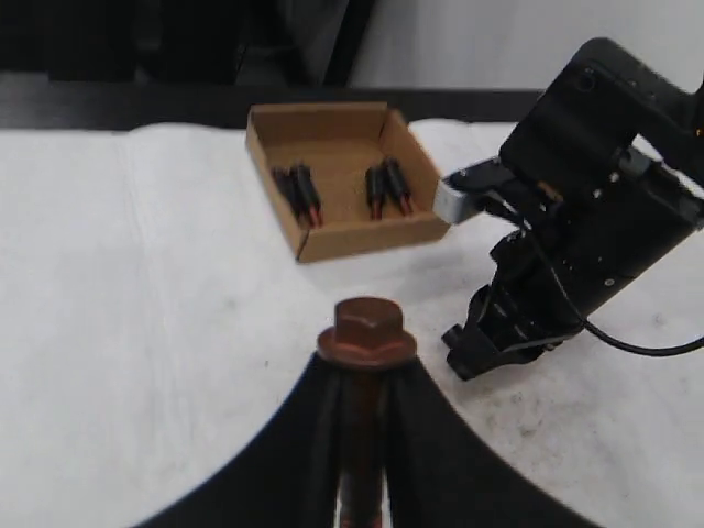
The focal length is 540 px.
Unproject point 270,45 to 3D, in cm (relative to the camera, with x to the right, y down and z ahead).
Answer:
(-30.6, -71.6, 200.4)

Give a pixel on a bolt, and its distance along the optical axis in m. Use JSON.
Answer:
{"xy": [361, 328], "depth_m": 0.104}

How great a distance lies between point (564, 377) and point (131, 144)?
422 millimetres

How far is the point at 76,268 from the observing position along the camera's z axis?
39.0 centimetres

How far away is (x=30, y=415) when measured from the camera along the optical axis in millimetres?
319

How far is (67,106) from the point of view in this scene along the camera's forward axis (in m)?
0.494

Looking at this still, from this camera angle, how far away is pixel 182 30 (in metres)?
1.024

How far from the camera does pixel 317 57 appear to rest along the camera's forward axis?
181.5 cm

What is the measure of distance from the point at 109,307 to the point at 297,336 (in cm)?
13.2

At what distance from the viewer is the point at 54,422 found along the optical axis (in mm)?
320

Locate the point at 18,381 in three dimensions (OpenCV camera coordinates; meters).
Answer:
(-0.202, 0.085, 0.330)

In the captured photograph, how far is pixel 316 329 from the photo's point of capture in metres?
0.414

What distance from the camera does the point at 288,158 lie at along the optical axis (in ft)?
1.751

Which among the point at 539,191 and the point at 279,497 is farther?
the point at 539,191

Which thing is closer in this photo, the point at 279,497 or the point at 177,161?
the point at 279,497

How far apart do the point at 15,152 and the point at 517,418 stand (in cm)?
44.7

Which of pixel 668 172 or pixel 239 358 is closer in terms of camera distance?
pixel 668 172

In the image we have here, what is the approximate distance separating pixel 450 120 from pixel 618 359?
1.091 ft
